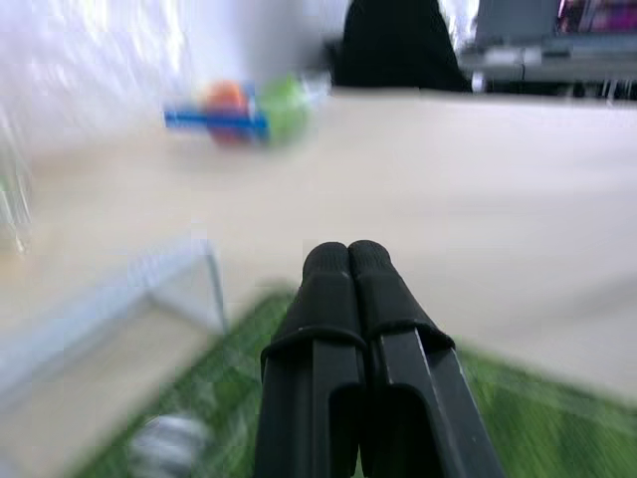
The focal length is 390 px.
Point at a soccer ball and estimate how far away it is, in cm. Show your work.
Location: (170, 440)
Endpoints: (128, 445), (207, 445)
Apparent size = 207 - 128 = 79 px
Physical size: about 3.2 cm
Distance = focal length * physical size / apparent size = 390 * 3.2 / 79 = 15.8 cm
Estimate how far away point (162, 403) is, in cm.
17.0
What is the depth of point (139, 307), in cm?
22.5
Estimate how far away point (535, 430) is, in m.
0.148
